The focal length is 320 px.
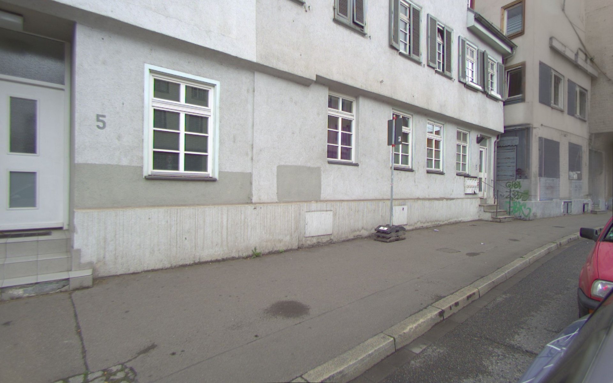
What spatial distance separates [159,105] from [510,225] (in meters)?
11.1

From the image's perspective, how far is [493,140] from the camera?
1365 centimetres

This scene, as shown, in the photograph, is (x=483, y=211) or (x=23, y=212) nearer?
(x=23, y=212)

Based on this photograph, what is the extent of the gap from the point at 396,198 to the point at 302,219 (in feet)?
11.4

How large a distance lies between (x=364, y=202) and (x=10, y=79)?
280 inches

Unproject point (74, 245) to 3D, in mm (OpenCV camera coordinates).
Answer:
(-3163, 770, 4396)

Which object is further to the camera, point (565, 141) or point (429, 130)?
point (565, 141)

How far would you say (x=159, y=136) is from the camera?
522cm

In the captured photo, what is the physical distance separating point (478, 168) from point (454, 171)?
2.13 m

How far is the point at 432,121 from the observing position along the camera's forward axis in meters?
10.7

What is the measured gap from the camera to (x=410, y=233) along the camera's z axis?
8.67 metres

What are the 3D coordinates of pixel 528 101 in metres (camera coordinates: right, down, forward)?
(9.51, -3.47, 13.31)

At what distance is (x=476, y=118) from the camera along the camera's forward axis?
12.0m

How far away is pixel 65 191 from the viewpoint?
16.3 feet

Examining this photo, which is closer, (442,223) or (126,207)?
(126,207)

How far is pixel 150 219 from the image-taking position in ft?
16.1

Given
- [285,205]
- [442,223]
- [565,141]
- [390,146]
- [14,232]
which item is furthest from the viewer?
[565,141]

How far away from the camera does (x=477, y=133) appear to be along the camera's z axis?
1261 centimetres

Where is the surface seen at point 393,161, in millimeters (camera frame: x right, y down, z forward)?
(2704, -754, 9373)

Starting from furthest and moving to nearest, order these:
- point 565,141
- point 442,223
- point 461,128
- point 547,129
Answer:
1. point 565,141
2. point 547,129
3. point 461,128
4. point 442,223

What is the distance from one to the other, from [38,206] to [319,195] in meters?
5.09

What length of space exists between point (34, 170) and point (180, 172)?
2.11 m

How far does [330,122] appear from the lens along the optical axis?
804 centimetres
